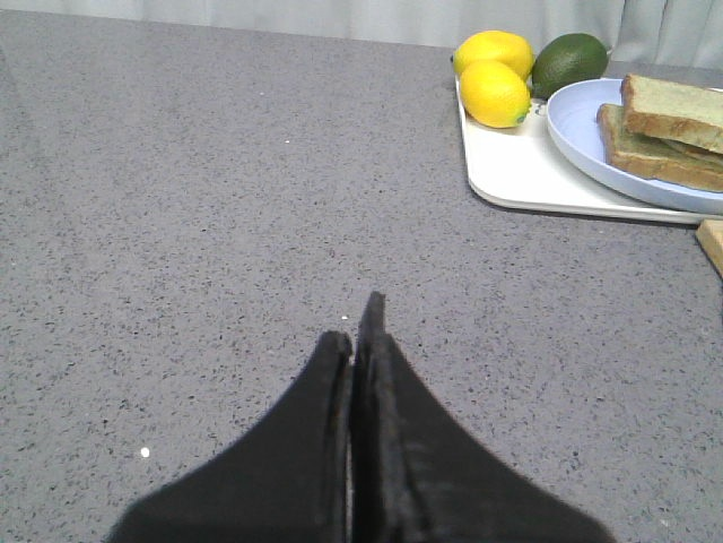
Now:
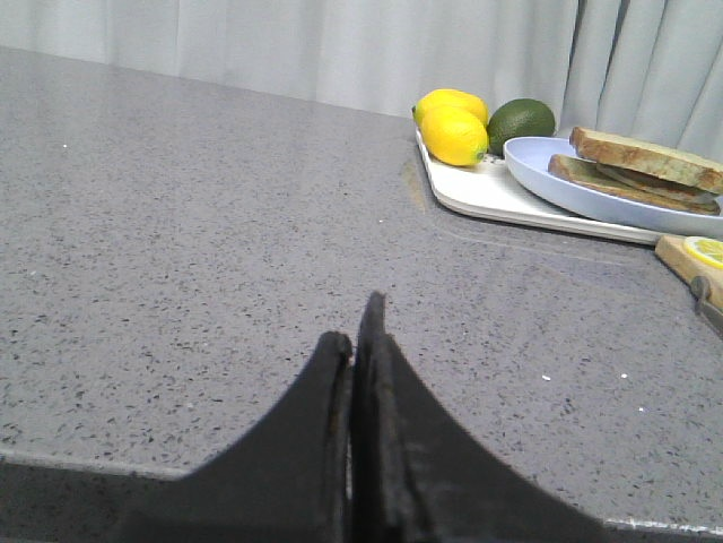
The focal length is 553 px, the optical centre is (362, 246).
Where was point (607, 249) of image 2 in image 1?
[644, 236]
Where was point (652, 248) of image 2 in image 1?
[694, 228]
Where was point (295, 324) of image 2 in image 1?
hidden
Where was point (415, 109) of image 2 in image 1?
[454, 57]
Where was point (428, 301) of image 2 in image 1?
[454, 339]
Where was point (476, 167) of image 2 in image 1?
[517, 128]
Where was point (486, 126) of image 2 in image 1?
[530, 74]
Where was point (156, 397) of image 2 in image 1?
hidden
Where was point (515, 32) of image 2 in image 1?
out of view
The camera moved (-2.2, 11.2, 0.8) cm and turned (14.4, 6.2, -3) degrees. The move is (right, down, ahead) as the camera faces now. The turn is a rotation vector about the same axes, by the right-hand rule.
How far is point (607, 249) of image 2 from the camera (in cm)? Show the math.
In image 1: (644, 236)
Lens distortion: small
Without the rotation = (644, 236) rotated by (-14.4, -6.2, 3) degrees = (576, 388)
Shift in y = 388 − 249 = 139 px
Pixels from centre = 388 − 246 = 142 px
Depth = (focal length × move down − pixels from centre × move ahead) ÷ shift = (553 × 11.2 − 142 × 0.8) ÷ 139 = (6193.6 − 113.6) ÷ 139 = 6080 ÷ 139 = 43.7 cm
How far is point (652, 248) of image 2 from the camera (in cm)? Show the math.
In image 1: (694, 228)
Lens distortion: small
Without the rotation = (694, 228) rotated by (-14.4, -6.2, 3) degrees = (622, 382)
Shift in y = 382 − 248 = 134 px
Pixels from centre = 382 − 246 = 136 px
Depth = (focal length × move down − pixels from centre × move ahead) ÷ shift = (553 × 11.2 − 136 × 0.8) ÷ 134 = (6193.6 − 108.8) ÷ 134 = 6084.8 ÷ 134 = 45.4 cm
